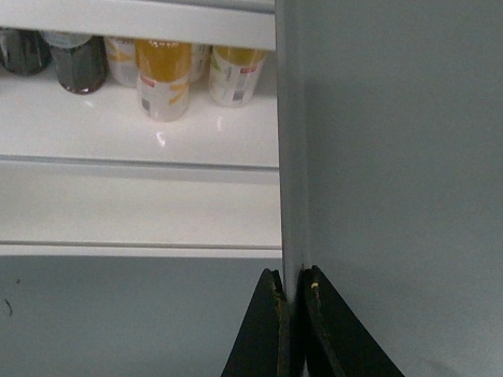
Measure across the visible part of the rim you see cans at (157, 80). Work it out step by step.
Actual size: about 6.2 cm
Edge pixels: (137, 80), (190, 80)
Size in pixels = 190 - 137 = 53 px
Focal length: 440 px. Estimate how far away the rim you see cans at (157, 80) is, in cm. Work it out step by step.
Depth = focal length * actual size / size in pixels = 440 * 6.2 / 53 = 51.5 cm
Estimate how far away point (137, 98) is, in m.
0.567
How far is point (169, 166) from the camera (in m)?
0.563
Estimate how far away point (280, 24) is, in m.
0.118
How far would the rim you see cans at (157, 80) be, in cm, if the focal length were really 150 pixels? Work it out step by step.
Depth = focal length * actual size / size in pixels = 150 * 6.2 / 53 = 17.5 cm
